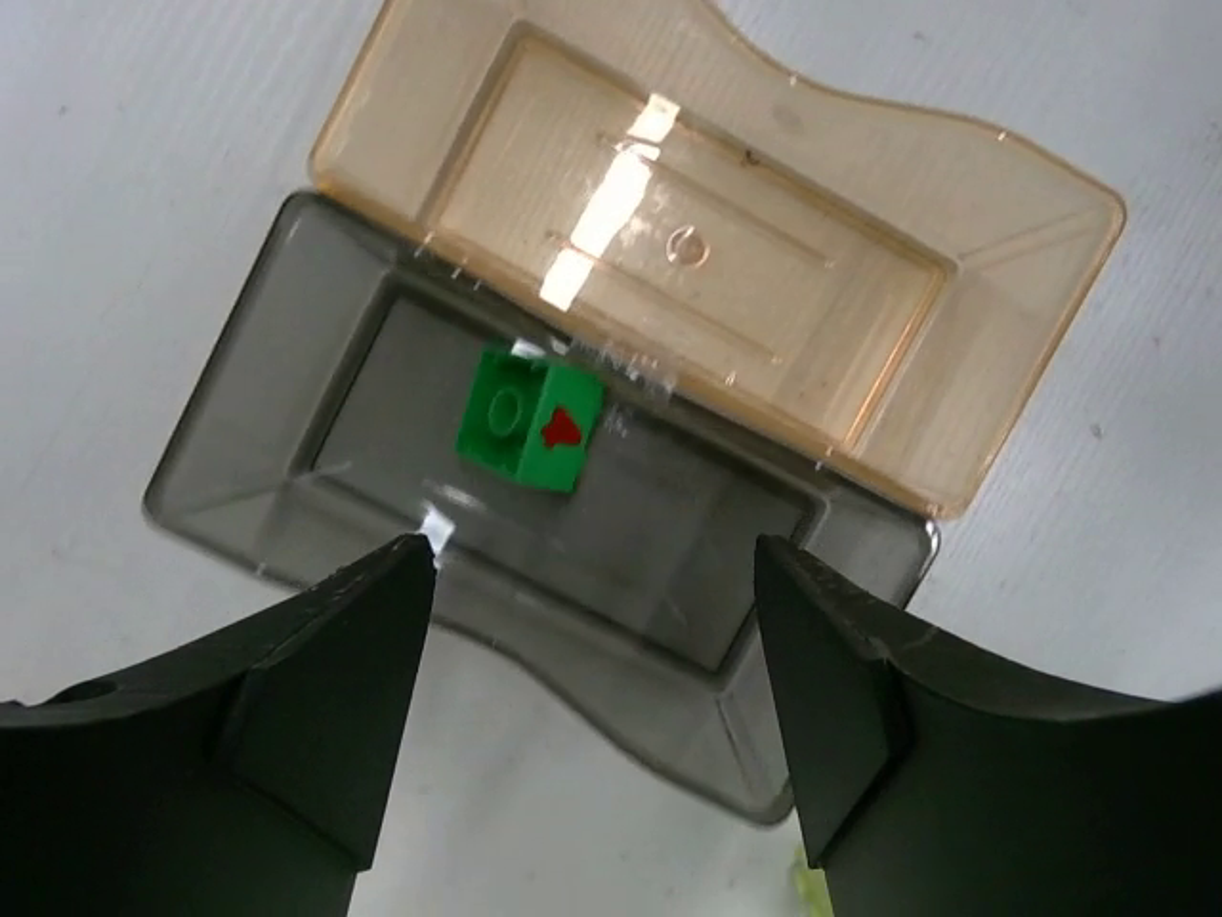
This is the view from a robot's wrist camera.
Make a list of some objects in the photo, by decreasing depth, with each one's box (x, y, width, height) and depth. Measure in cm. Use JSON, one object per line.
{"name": "clear orange plastic bin", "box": [311, 0, 814, 518], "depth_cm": 22.3}
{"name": "green toy block", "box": [456, 352, 147, 141], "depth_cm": 19.9}

